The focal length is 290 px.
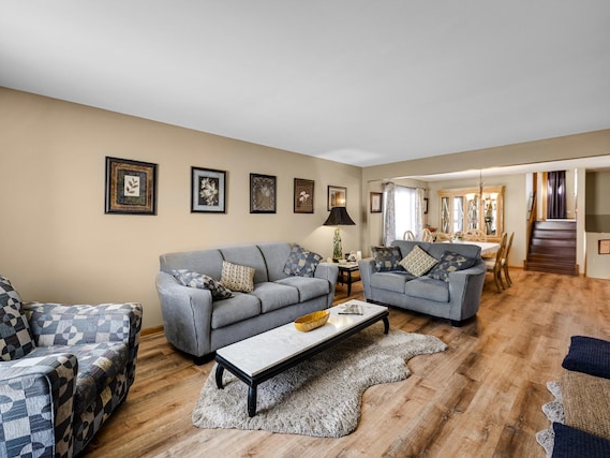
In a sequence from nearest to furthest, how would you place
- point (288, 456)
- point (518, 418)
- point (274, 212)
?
point (288, 456), point (518, 418), point (274, 212)

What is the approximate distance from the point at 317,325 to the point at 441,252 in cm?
249

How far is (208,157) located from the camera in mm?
3735

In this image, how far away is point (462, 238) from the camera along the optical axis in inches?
260

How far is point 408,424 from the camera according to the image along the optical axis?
6.03 feet

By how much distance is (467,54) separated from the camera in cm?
195

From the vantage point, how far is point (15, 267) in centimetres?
251

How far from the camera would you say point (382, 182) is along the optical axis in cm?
674

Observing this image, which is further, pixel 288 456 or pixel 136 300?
pixel 136 300

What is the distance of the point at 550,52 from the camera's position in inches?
75.7

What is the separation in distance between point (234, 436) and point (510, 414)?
5.82ft

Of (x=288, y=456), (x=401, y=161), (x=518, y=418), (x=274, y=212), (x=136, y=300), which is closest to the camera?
(x=288, y=456)

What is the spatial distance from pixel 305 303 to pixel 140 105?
2702 millimetres

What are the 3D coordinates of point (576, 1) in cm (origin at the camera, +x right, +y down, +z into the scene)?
(136, -114, 148)

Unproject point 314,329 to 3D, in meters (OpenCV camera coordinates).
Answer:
(0.08, 0.85, 2.50)

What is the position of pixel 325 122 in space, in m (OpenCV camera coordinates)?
(0.23, -1.21, 3.34)

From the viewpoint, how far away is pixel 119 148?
3.02 metres

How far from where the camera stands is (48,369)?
1182 mm

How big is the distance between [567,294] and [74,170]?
7.10 m

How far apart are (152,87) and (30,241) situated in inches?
67.8

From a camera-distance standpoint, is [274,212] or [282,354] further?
[274,212]

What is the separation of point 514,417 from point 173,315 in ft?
8.90

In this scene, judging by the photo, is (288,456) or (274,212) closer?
(288,456)
